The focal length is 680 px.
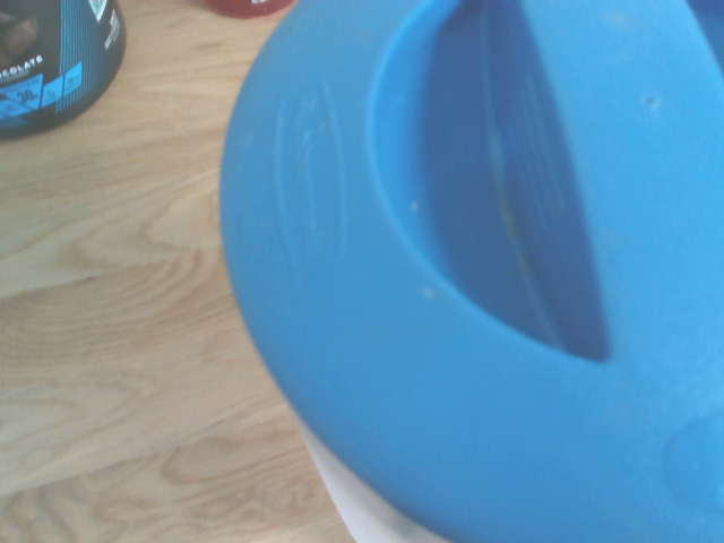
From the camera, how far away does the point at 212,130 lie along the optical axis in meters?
0.41

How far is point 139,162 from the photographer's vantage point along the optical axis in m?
0.40

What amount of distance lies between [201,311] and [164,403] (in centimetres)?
5.0

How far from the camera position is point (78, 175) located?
0.39 m

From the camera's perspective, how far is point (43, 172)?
1.295 ft

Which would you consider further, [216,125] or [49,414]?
[216,125]

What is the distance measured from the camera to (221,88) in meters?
0.43

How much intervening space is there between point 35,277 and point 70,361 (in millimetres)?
54

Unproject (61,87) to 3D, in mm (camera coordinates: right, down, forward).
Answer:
(-167, -104, 386)

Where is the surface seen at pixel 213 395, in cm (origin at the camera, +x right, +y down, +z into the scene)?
(-7.2, 5.9, 33.4)

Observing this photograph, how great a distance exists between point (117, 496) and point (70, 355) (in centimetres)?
7.5

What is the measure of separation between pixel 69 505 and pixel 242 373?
0.311ft

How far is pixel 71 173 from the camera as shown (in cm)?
39.5

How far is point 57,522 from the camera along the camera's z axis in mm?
306

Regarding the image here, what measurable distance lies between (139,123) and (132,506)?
0.727ft

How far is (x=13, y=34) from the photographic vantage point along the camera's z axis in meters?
0.34

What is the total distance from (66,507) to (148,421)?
50mm

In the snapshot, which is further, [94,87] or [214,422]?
[94,87]

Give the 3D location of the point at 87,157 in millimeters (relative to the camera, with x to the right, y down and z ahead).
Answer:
(-159, -67, 400)

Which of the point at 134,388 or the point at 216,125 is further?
the point at 216,125

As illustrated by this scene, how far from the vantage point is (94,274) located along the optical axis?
36.4cm
